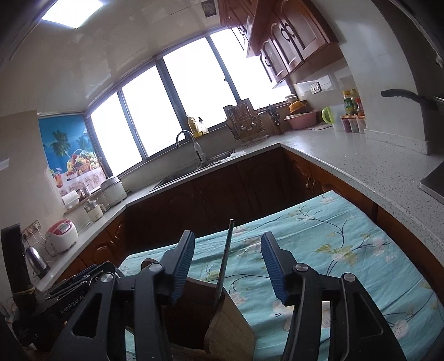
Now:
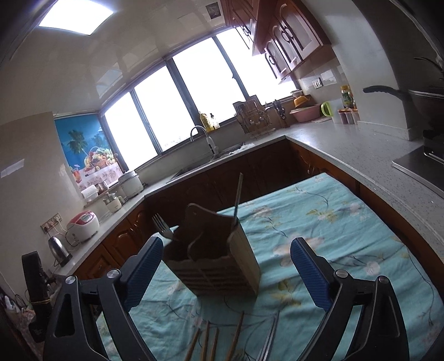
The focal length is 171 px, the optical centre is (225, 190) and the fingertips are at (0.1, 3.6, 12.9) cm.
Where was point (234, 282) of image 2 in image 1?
out of view
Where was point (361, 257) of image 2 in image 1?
[389, 316]
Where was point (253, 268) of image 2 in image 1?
[245, 341]
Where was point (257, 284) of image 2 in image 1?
[251, 356]
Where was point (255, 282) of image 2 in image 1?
[247, 356]
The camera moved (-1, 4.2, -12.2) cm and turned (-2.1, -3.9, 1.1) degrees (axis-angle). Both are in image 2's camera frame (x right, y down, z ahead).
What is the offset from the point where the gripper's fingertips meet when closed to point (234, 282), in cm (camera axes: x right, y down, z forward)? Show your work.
Same point in image 1: out of view, so can't triangulate
Depth by eye ≈ 24.6 cm
Right of the camera ≈ 1.5 cm
Down from the camera ≈ 14.8 cm
Offset = (right, down, depth) - fingertips = (1.5, 14.8, 24.6) - (0.1, 3.6, 12.9) = (1.4, 11.2, 11.7) cm
Between the fingers? no
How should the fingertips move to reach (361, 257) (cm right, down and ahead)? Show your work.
Same point in image 1: (389, 316)
Lens distortion: too large to triangulate
Depth by eye ≈ 20.3 cm
Right of the camera ≈ 23.0 cm
Down from the camera ≈ 11.3 cm
Offset = (right, down, depth) - fingertips = (23.0, 11.3, 20.3) - (0.1, 3.6, 12.9) = (22.9, 7.7, 7.4) cm
Between the fingers? no
